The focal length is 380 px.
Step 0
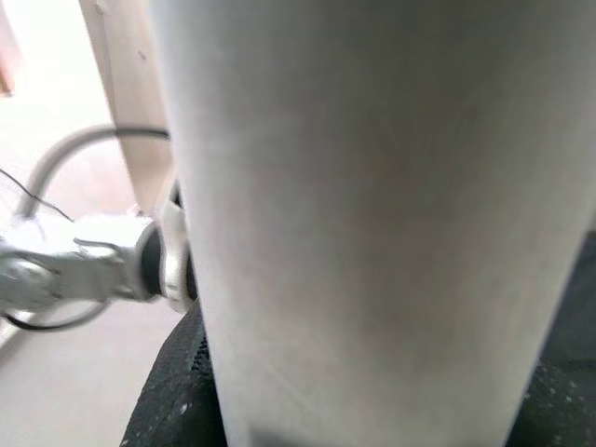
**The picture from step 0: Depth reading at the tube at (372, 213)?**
47 millimeters

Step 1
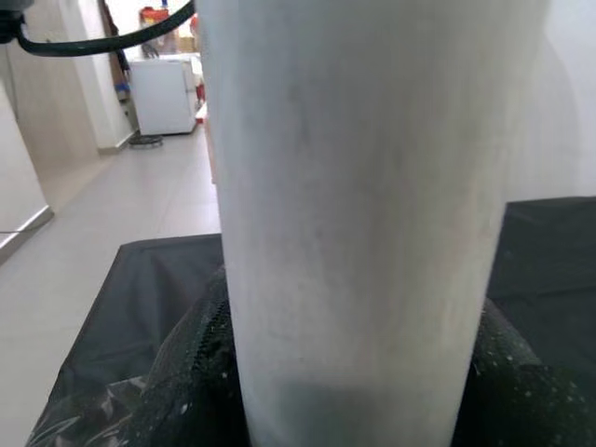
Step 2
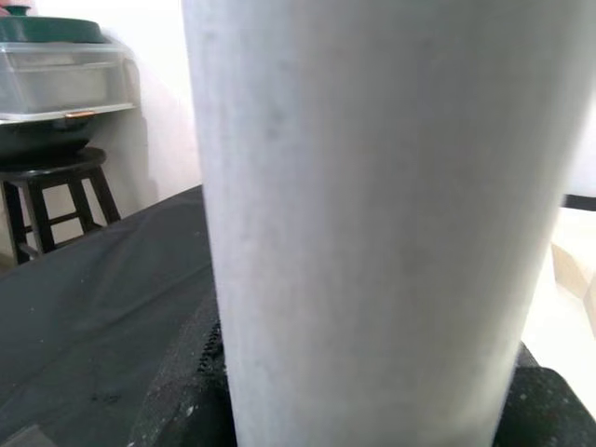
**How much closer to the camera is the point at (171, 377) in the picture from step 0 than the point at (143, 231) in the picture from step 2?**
421 millimeters

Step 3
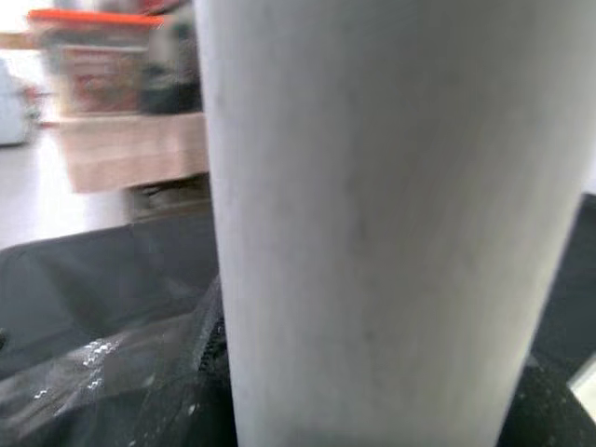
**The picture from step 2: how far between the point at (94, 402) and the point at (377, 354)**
282 millimeters

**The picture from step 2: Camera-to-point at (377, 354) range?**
52 millimeters

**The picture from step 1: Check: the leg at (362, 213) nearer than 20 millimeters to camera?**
nope

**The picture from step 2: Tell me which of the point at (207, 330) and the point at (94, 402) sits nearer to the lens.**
the point at (207, 330)

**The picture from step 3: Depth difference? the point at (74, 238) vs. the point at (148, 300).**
107 millimeters

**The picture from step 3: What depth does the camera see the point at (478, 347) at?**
51 millimeters

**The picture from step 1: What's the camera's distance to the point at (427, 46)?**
44 millimeters

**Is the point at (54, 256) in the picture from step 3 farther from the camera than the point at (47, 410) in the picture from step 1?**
yep

